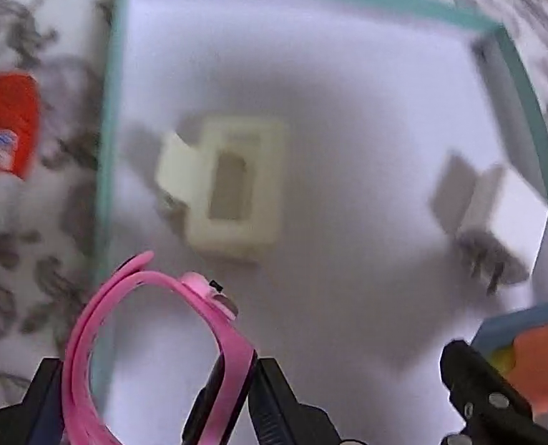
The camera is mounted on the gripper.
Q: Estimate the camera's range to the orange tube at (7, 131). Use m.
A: 0.161 meters or so.
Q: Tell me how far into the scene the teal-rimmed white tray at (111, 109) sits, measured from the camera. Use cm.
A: It's about 16.0 centimeters away.
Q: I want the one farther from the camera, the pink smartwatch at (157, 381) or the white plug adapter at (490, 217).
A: The white plug adapter, it's more distant.
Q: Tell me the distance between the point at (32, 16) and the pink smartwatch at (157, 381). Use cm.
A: roughly 20.6 centimeters
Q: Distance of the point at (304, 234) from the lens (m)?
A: 0.192 meters.
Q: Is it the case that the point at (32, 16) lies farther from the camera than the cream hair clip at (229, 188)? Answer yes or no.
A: Yes
